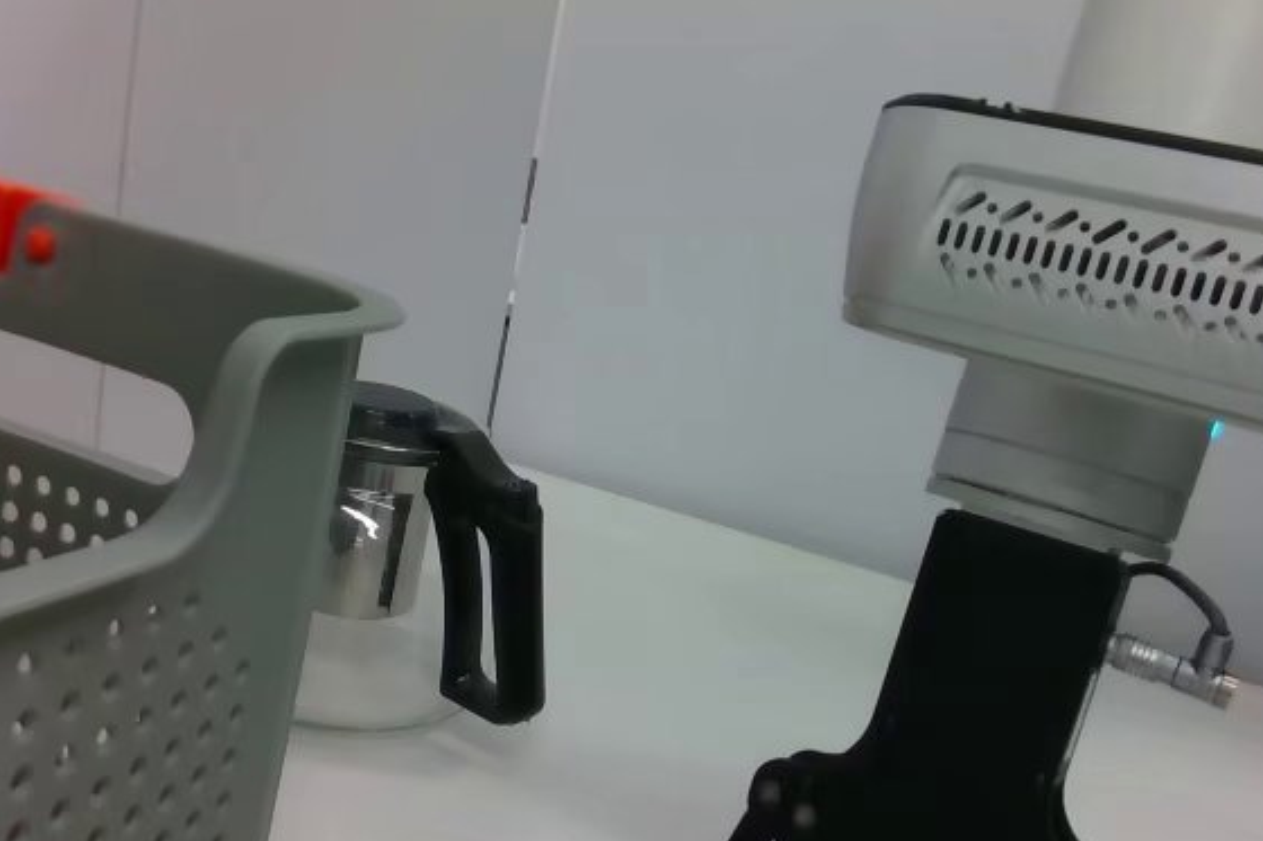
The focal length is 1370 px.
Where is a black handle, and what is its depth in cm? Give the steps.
Position in the image: (474, 492)
Edges: (479, 429), (500, 721)
Apparent size = sqrt((500 - 479)**2 + (721 - 429)**2) = 293 px
Physical size ~ 10.9 cm
Depth = focal length * physical size / apparent size = 1370 * 10.9 / 293 = 51.0 cm
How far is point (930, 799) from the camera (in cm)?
31.4
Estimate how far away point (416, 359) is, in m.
0.848
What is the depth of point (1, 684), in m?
0.215
